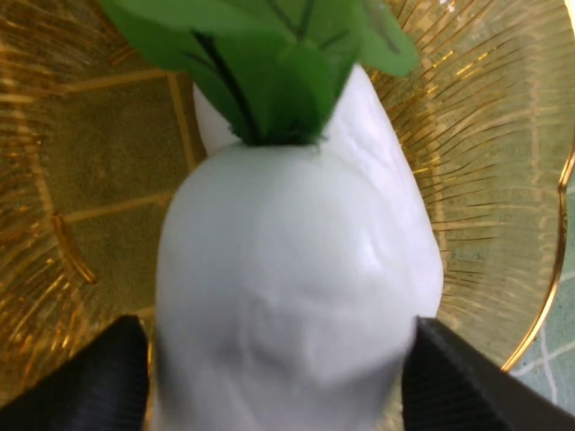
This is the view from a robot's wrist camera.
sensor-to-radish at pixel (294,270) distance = 0.10 meters
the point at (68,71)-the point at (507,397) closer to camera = the point at (507,397)
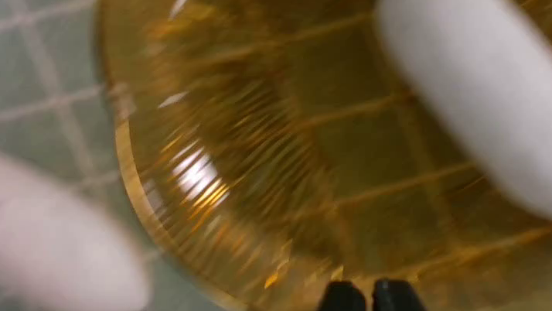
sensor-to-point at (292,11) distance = 0.31 meters
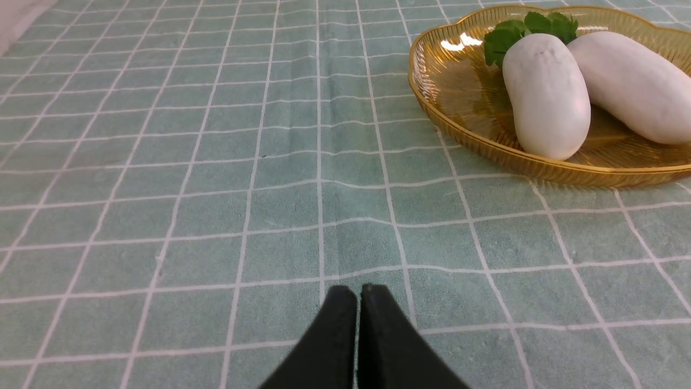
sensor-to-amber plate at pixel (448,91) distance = 0.41 meters
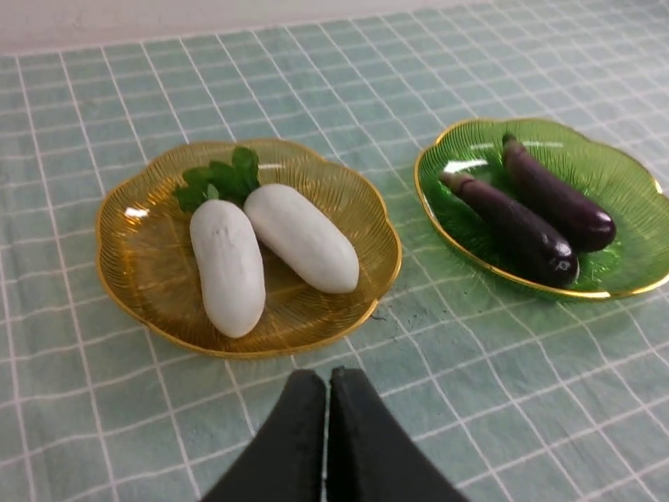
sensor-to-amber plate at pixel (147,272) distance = 0.51 meters
